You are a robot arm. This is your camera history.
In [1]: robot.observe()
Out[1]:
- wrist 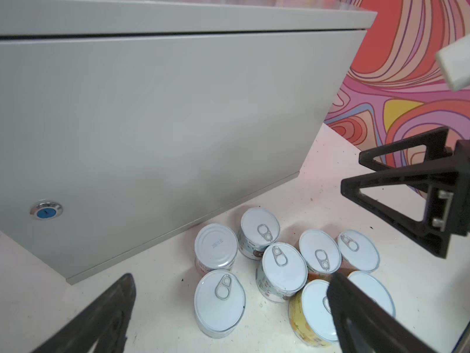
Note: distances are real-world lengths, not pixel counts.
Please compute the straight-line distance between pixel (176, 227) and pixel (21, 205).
It's about 8.9 in.
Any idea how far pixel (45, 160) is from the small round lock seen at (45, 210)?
Roughly 2.6 in in a straight line.
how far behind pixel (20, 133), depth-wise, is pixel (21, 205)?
That's about 1.5 in.
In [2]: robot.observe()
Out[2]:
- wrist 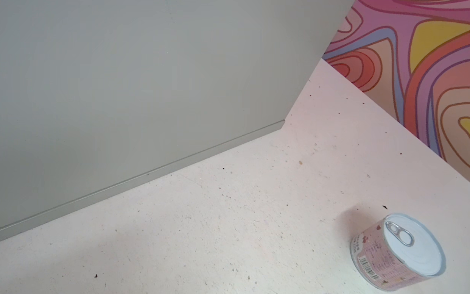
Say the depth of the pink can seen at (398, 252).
I'd estimate 12.7 in.
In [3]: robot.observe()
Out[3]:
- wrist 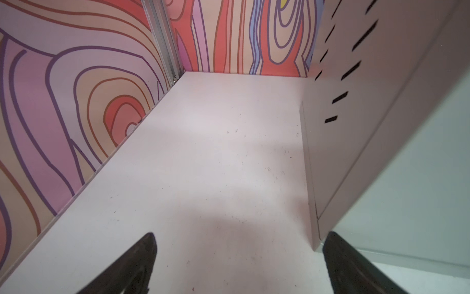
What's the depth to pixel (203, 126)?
Somewhere near 11.4 in.
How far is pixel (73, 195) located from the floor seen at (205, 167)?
Around 8.7 in.
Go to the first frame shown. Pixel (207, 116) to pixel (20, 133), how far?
Approximately 7.0 in.
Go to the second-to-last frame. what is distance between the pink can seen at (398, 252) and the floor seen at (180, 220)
They're about 10.1 in apart.
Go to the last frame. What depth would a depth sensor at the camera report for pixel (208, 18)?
Close to 15.0 in.
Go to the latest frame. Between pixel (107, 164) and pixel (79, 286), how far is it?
5.4 in
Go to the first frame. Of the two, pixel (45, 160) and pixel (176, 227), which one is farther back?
Pixel (176, 227) is the more distant one.
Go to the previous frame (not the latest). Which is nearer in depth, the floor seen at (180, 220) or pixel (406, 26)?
I'd say the floor seen at (180, 220).
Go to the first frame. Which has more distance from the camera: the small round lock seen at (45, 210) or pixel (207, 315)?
Probably pixel (207, 315).
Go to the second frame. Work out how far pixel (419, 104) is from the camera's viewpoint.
About 26.1 in.
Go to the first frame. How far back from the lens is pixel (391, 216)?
Maybe 6.5 in.
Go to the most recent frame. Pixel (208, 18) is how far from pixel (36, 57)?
Around 11.7 in, point to point.
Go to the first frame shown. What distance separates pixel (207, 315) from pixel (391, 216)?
roughly 9.8 in
